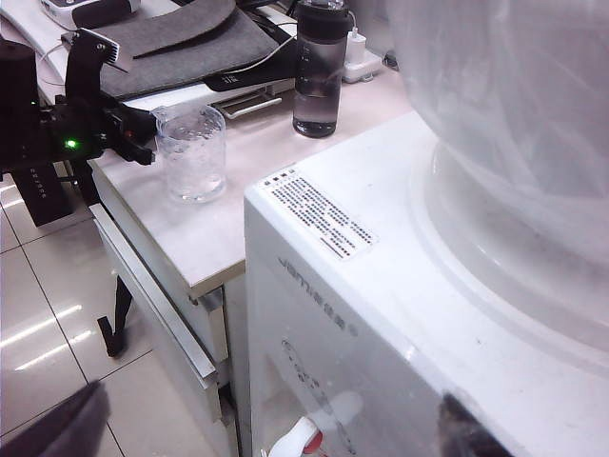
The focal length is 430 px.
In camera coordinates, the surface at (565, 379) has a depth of 7.5 inches.
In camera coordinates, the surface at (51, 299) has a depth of 52.0 inches.
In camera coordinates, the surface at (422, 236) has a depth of 9.6 inches.
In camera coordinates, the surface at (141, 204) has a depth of 21.4 inches.
